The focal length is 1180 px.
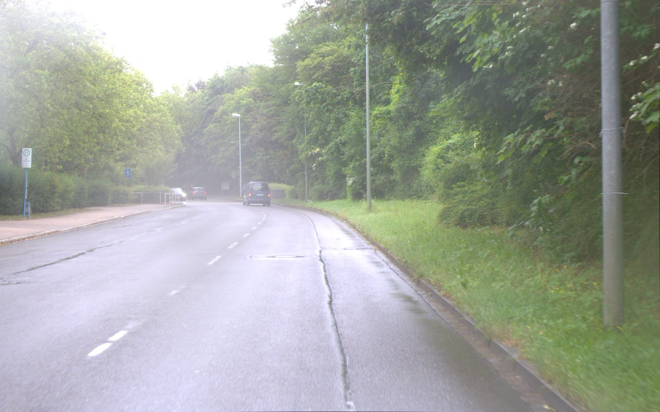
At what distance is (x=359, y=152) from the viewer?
6774 cm

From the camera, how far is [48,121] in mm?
57244

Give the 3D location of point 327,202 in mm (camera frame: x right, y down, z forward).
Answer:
(-1, 13, 72996)

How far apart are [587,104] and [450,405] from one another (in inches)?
245

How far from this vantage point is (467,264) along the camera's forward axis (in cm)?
1711

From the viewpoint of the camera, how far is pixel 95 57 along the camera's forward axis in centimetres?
5547

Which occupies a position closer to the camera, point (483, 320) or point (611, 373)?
point (611, 373)

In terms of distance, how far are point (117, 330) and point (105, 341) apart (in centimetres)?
97

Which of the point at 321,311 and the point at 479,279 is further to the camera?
the point at 479,279

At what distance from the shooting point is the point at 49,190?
63.7m

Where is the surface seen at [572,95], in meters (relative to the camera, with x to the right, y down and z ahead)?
(3.04, -1.32, 14.63)

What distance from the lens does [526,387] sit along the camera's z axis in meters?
8.70

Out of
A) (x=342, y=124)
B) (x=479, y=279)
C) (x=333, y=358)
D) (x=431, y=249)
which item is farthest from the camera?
(x=342, y=124)

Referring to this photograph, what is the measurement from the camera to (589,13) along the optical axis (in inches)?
441

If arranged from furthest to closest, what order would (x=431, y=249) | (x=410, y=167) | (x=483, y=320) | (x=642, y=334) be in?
(x=410, y=167) > (x=431, y=249) > (x=483, y=320) > (x=642, y=334)

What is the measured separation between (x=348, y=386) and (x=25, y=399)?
2.34 m

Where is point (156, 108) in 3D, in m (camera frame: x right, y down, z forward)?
(-11.28, -6.08, 77.39)

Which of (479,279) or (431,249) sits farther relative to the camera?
(431,249)

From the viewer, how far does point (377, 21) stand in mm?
18795

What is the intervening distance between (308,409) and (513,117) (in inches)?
546

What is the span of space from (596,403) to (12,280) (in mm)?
13466

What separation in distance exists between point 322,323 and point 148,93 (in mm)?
64159

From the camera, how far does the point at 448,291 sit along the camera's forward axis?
1537 cm
